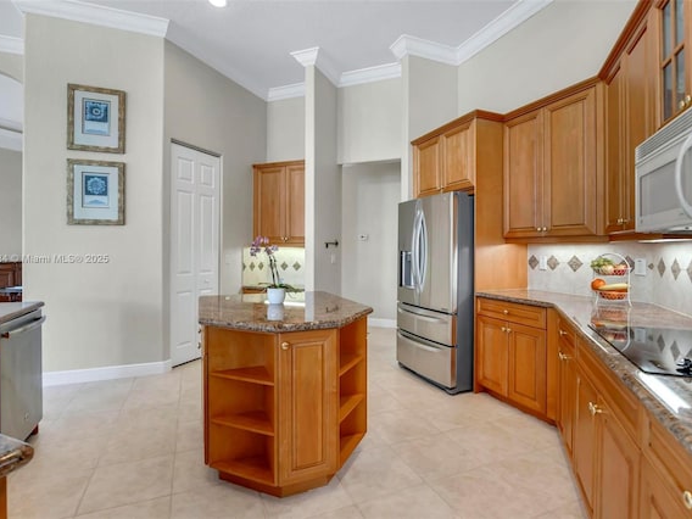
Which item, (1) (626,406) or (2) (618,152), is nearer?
(1) (626,406)

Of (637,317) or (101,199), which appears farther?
(101,199)

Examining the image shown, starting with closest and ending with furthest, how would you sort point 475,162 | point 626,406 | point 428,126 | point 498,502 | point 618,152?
1. point 626,406
2. point 498,502
3. point 618,152
4. point 475,162
5. point 428,126

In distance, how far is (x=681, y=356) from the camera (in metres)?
1.38

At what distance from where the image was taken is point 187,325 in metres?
4.34

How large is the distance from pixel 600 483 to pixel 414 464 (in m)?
1.01

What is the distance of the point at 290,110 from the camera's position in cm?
550

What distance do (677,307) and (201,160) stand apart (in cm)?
442

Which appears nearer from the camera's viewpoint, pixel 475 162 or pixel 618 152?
pixel 618 152

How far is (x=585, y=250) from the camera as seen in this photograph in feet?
10.2

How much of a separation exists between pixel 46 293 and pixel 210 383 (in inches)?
98.9

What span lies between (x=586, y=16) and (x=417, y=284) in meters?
2.49

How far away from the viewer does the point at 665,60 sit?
179 centimetres

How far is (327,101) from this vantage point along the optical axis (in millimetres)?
4888

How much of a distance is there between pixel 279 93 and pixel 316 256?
2.50m

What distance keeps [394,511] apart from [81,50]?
14.7 feet

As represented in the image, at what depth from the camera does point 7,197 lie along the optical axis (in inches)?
269

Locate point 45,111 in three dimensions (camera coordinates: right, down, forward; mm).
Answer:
(-2695, -1328, 3556)

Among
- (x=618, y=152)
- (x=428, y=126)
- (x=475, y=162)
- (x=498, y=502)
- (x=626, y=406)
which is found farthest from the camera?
(x=428, y=126)

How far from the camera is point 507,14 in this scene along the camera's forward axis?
12.2 feet

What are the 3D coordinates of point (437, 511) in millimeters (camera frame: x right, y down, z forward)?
(432, 1184, 1885)

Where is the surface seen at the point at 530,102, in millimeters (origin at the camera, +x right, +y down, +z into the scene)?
(1602, -1361, 3488)

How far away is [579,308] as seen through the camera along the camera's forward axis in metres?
2.45
